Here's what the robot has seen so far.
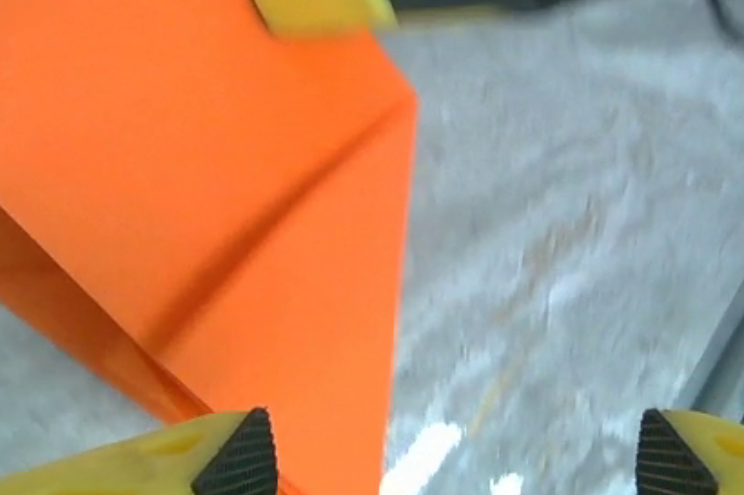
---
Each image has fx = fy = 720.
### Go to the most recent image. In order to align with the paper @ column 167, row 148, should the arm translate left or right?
Left, no doubt.

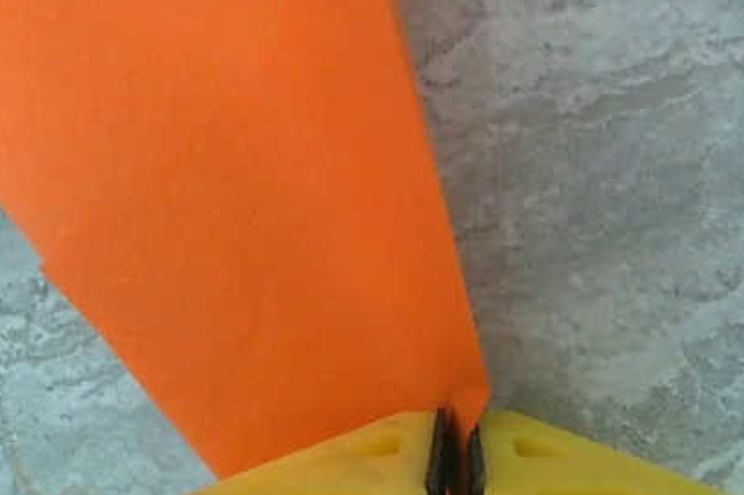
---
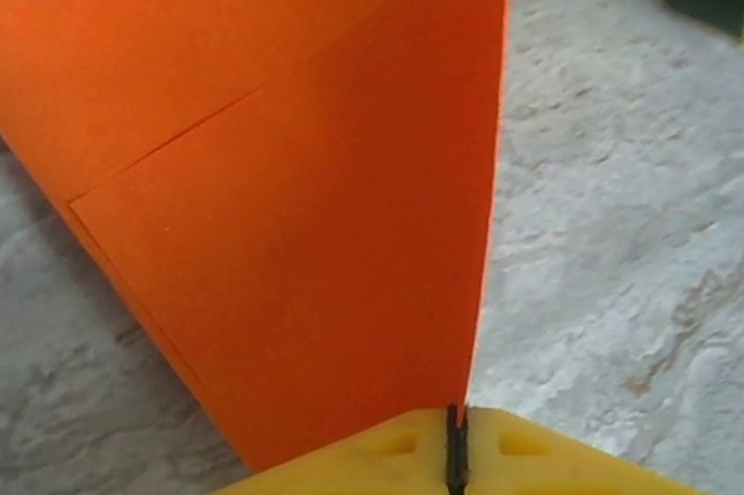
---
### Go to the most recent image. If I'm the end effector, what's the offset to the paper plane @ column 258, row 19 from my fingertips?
The fingertips need to go 3 cm to the left, 5 cm up and 4 cm forward.

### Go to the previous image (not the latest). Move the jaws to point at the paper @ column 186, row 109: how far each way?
Translate 4 cm to the left and 4 cm up.

